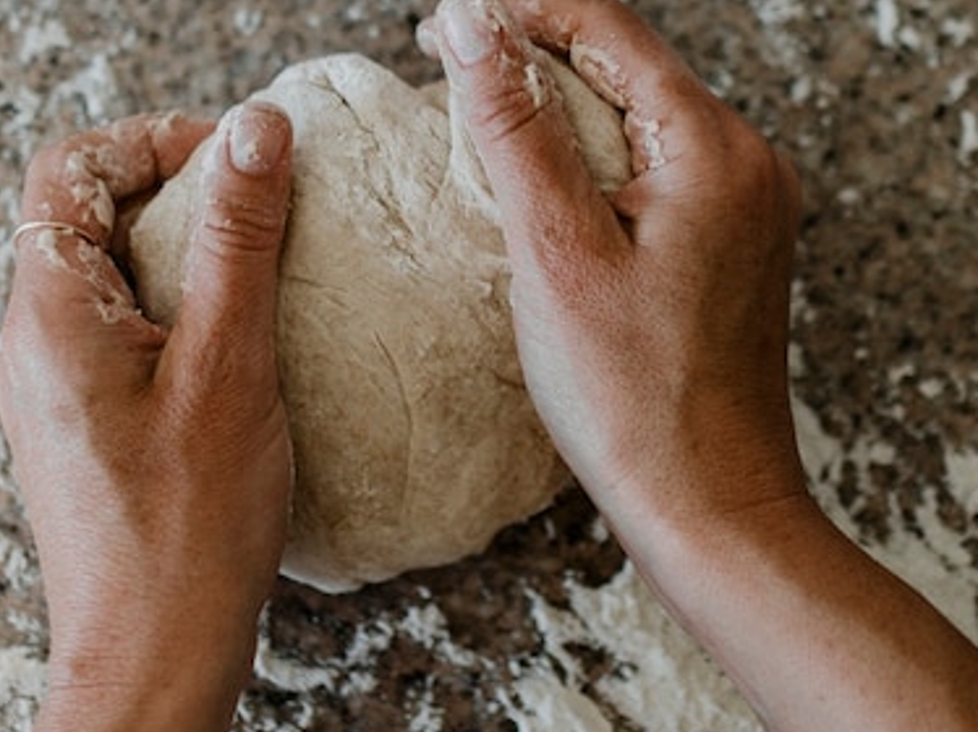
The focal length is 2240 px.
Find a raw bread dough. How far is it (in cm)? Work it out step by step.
Location: (393, 322)
Edges: (367, 61), (409, 568)
Size in pixels = √((409 − 367)² + (568 − 61)²) = 509 px
Real size ≈ 13.0 cm
Distance from the camera = focal length × real size ÷ size in pixels = 2240 × 13.0 ÷ 509 = 57.2 cm
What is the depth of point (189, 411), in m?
0.552
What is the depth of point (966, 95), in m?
0.658
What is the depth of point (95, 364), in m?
0.555
